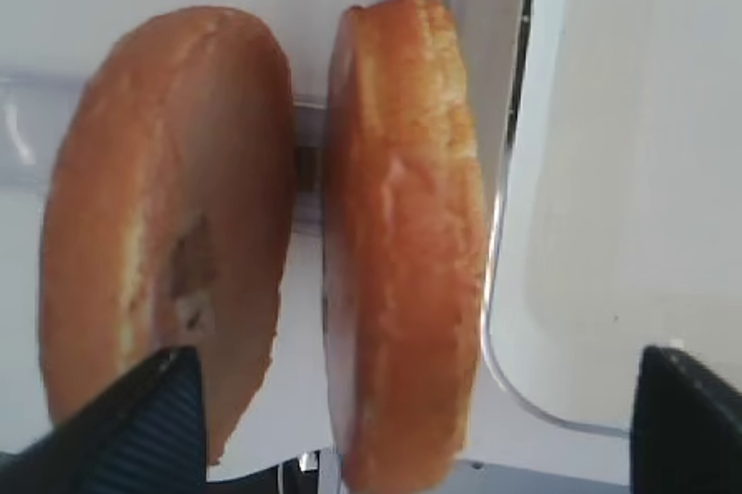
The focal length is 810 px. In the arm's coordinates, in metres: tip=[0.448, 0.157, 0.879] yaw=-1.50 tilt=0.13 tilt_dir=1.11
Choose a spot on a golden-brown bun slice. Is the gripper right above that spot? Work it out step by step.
Golden-brown bun slice: pixel (403, 190)
Going straight down, the gripper lands at: (418, 379)
Offset right in the picture ≈ -0.003 m
Offset up in the picture ≈ 0.027 m
Picture right, in the arm's axes = (cos(yaw), sin(yaw)) = (cos(-1.50), sin(-1.50)) = (0.071, -0.997)
Picture up, in the arm's axes = (-sin(yaw), cos(yaw)) = (0.997, 0.071)
Move = offset right × picture right + offset up × picture up = -0.003 × (0.071, -0.997) + 0.027 × (0.997, 0.071) = (0.027, 0.005) m
Goal = tip + move = (0.448, 0.157) + (0.027, 0.005) = (0.475, 0.162) m
Distance to move = √(0.027² + 0.005²) = 0.027 m
Lined up (within 0.02 m)? 0.027 ≥ 0.02, so no
